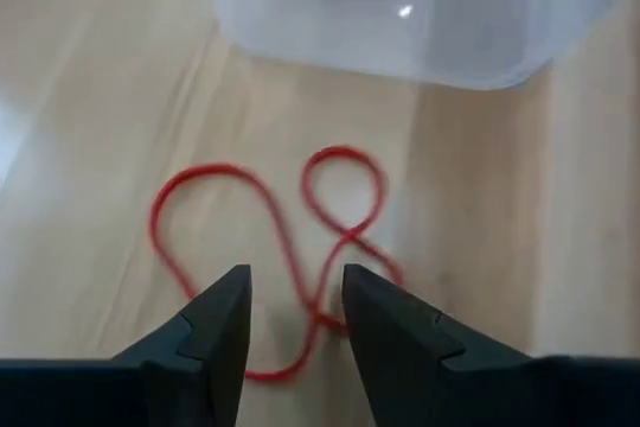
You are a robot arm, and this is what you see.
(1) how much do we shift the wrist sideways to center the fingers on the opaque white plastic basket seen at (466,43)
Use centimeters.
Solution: 6 cm to the right.
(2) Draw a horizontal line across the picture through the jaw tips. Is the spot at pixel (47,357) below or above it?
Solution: Below.
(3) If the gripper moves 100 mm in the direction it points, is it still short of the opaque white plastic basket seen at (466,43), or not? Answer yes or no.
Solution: No.
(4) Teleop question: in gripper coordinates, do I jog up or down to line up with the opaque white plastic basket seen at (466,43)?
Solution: Up.
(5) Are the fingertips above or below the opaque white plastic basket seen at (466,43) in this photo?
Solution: Below.
